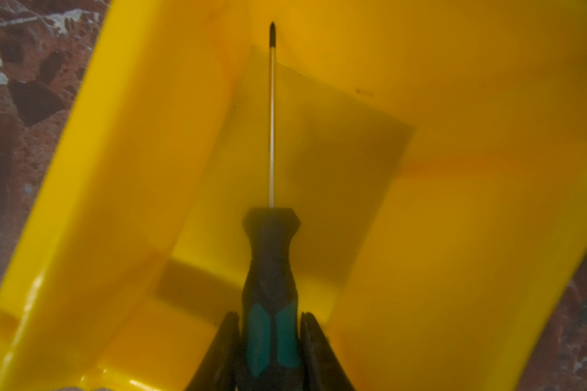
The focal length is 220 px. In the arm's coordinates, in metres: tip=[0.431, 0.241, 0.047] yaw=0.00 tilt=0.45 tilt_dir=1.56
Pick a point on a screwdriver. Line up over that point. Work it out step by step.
Screwdriver: at (269, 368)
Going straight down, the gripper lands at: (270, 322)
Error right in the picture ≈ -0.001 m
Error up in the picture ≈ -0.001 m
Picture right, in the arm's axes = (cos(yaw), sin(yaw)) = (cos(0.00), sin(0.00)) = (1.000, 0.000)
Picture up, in the arm's axes = (-sin(yaw), cos(yaw)) = (0.000, 1.000)
Move = error right × picture right + error up × picture up = -0.001 × (1.000, 0.000) + (-0.001) × (0.000, 1.000) = (-0.001, -0.001) m
Goal = tip + move = (0.431, 0.241) + (-0.001, -0.001) = (0.430, 0.240) m
Distance to move = √((-0.001)² + (-0.001)²) = 0.001 m
Lined up before moving (within 0.02 m)? 0.001 < 0.02, so yes
